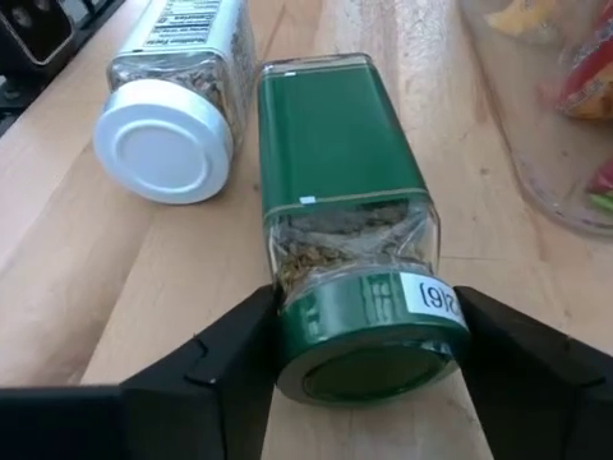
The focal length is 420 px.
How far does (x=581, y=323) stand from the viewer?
0.390ft

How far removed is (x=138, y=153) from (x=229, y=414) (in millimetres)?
106

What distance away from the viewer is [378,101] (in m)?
0.120

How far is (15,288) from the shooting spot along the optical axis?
5.64 inches

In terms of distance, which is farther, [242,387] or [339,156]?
[339,156]

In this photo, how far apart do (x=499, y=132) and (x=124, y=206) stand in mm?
160

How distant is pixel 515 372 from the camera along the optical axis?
0.073 m

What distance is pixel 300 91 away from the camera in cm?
12.4

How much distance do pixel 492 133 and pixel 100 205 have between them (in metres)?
0.166

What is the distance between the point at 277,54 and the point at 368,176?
0.159 m

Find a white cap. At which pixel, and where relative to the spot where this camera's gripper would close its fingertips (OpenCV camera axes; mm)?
[170,115], offset (-59, -56, 25)

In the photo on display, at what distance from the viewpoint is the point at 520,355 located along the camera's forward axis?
0.071 m

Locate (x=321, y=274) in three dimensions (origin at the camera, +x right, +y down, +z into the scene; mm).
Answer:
(3, 9, 88)

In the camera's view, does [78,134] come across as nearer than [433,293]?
No

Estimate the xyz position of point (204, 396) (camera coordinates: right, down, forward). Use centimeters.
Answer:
(-1.4, 2.3, 5.6)

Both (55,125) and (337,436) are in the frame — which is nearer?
(337,436)

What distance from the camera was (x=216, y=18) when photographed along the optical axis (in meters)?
0.165

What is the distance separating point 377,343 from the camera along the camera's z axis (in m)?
0.079
